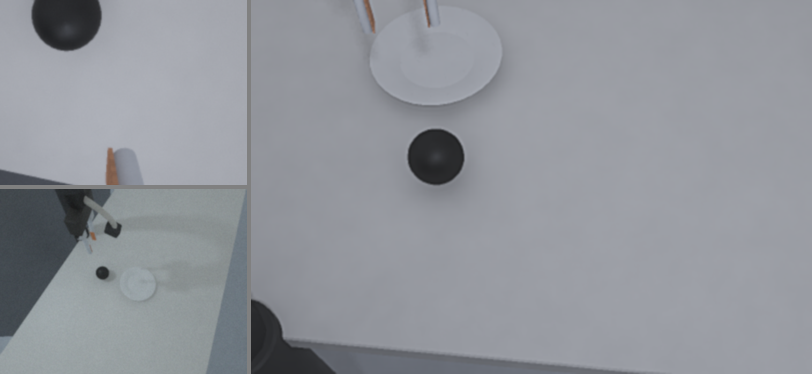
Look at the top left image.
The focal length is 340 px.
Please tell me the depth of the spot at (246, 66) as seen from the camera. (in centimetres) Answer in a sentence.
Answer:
Measured from the camera, the spot at (246, 66) is 40.0 cm away.
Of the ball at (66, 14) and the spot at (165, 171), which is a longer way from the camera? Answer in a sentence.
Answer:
From the camera's viewpoint, the farther of the ball at (66, 14) and the spot at (165, 171) is the spot at (165, 171).
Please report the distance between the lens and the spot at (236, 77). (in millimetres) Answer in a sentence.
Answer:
The spot at (236, 77) lies at roughly 404 mm from the camera.
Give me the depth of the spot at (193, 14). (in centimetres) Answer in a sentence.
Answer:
The spot at (193, 14) lies at roughly 36.7 cm from the camera.
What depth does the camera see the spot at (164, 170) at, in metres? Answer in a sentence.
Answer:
The z-distance from the camera to the spot at (164, 170) is 0.446 m.
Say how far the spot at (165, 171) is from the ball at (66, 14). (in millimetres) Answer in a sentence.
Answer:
From the spot at (165, 171) to the ball at (66, 14) it is 255 mm.
